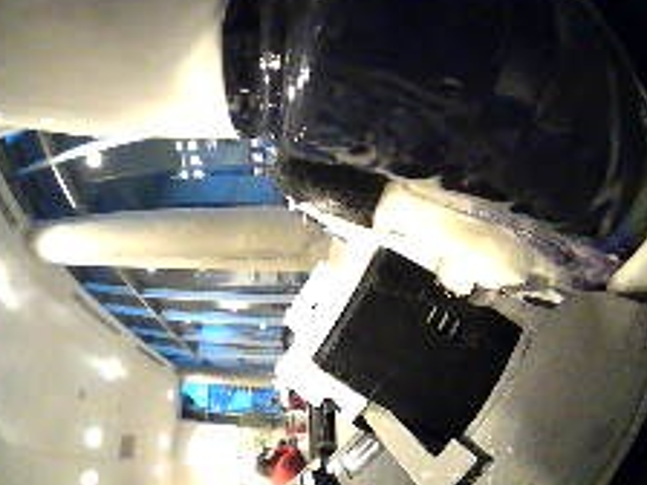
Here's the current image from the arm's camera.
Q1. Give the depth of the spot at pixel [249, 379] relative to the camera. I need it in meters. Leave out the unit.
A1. 5.205

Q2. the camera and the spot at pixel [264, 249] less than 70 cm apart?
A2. no

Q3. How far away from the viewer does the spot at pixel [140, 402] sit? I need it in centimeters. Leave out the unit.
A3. 305.0

